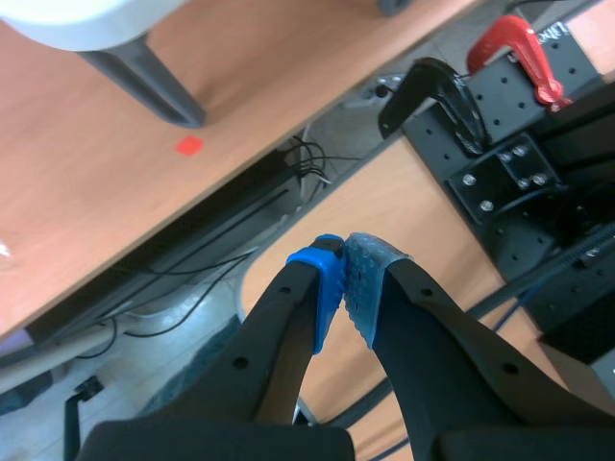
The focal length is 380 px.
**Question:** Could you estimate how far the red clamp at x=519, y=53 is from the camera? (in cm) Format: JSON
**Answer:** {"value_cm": 36.2}

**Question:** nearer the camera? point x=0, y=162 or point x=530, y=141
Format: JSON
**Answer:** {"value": "point x=530, y=141"}

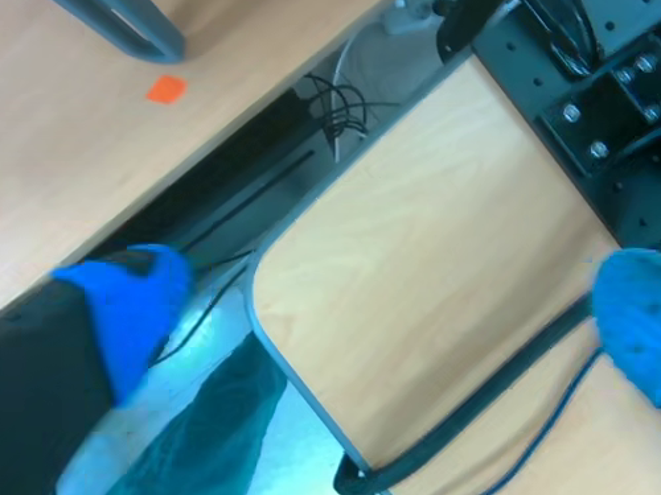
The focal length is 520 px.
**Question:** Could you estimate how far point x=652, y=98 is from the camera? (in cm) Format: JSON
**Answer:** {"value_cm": 31.7}

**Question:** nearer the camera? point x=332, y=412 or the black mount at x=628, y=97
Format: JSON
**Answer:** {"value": "black mount at x=628, y=97"}

